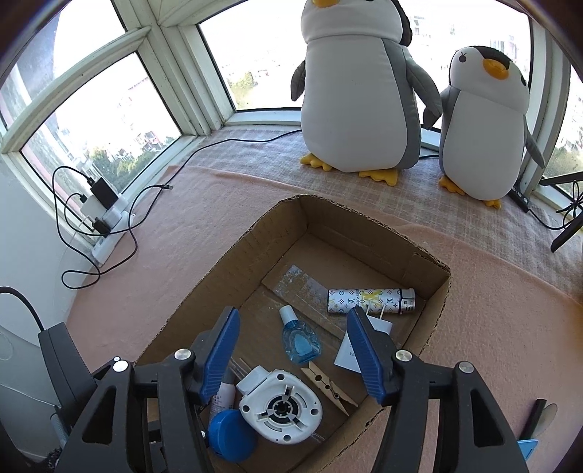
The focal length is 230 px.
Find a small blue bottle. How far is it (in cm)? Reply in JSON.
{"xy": [301, 338], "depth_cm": 18.4}
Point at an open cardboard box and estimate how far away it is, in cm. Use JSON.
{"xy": [226, 277], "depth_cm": 20.2}
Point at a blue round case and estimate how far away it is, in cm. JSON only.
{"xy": [231, 433], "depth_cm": 12.8}
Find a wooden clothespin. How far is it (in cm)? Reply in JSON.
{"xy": [328, 386], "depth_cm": 16.8}
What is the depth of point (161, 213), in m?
0.370
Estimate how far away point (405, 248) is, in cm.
16.5
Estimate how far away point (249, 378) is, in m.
0.155
